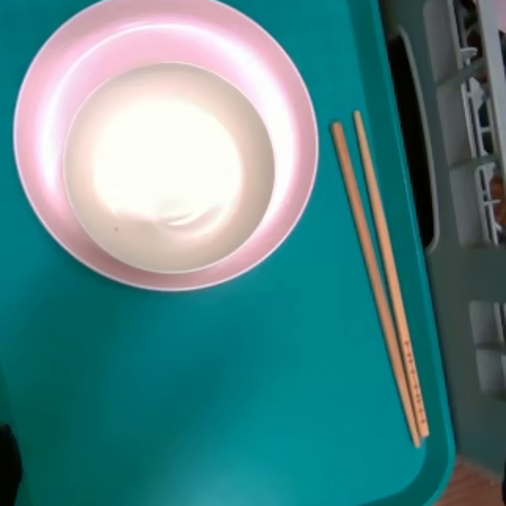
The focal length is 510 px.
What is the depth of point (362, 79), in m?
0.361
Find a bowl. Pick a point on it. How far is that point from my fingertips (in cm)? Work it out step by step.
Where the fingertips would meet: at (258, 450), depth ≈ 9.5 cm
Bowl: at (148, 30), depth ≈ 32.4 cm
Ahead = object depth - fingertip depth = 32.4 - 9.5 = 22.9 cm
Right of the fingertips ≈ -7.2 cm
Down from the fingertips ≈ -18.6 cm
Distance = sqrt(ahead^2 + right^2 + down^2) = sqrt(22.9^2 + (-7.2)^2 + (-18.6)^2) = 30.4 cm
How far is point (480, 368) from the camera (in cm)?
32.9
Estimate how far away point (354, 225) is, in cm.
36.2
